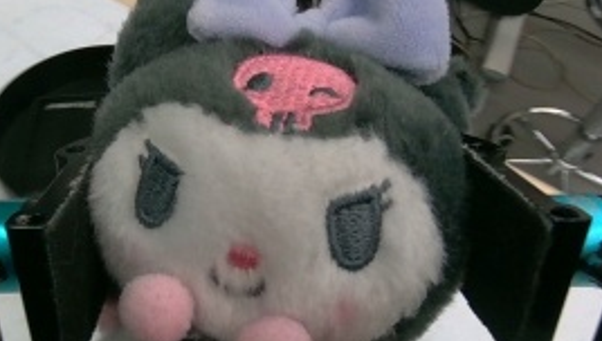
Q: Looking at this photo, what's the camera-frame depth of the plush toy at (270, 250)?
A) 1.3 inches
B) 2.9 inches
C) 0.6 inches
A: B
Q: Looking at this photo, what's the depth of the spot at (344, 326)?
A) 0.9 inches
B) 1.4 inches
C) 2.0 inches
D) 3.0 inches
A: D
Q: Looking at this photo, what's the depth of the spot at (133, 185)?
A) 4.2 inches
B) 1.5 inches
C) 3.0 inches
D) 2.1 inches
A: C
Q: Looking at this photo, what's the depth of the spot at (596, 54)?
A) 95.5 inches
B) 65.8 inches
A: B
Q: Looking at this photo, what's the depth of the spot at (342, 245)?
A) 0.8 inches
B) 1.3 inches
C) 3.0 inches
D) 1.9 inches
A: C
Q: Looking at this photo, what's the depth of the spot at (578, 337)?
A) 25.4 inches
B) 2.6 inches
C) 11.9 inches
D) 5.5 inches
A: C
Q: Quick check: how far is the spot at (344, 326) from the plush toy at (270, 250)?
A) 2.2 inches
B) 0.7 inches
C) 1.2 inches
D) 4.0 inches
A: B
